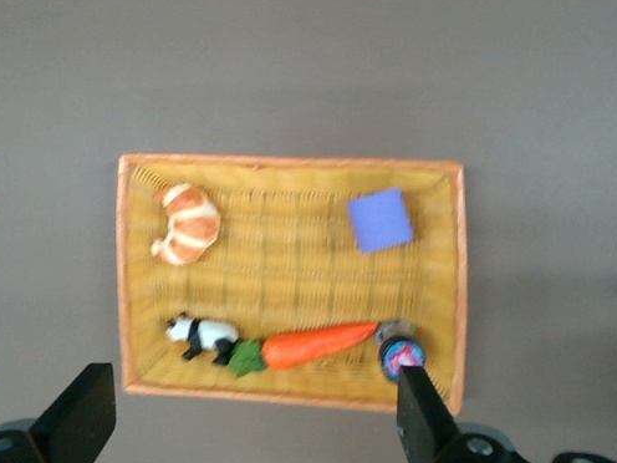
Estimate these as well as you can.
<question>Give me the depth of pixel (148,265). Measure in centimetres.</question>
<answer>Estimated at 59.7 centimetres.</answer>
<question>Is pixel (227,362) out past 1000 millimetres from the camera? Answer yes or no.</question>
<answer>No</answer>
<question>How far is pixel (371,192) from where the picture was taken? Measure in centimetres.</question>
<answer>Looks like 59.2 centimetres.</answer>
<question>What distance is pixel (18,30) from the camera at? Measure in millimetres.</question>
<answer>Close to 611 millimetres.</answer>
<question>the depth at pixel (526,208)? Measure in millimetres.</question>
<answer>599 millimetres or so.</answer>
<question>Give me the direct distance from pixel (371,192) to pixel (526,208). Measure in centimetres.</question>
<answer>Around 19.1 centimetres.</answer>
